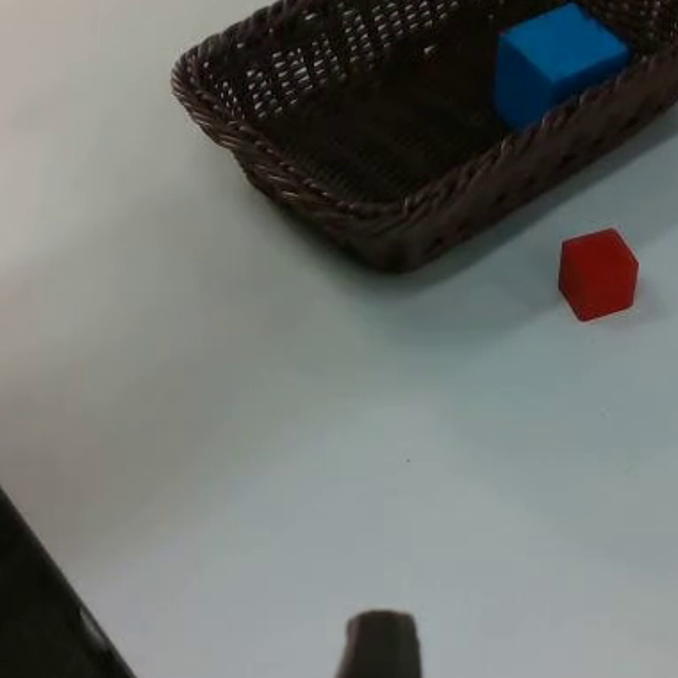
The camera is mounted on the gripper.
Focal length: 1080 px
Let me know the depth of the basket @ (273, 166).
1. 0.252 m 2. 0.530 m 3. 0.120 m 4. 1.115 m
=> 2
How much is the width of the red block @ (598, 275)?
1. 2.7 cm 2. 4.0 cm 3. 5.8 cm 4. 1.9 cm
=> 2
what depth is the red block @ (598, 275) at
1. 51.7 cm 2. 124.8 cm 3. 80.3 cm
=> 1
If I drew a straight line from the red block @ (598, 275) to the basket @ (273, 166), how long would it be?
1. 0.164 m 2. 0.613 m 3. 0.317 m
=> 1
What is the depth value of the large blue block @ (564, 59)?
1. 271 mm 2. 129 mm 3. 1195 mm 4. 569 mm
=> 4
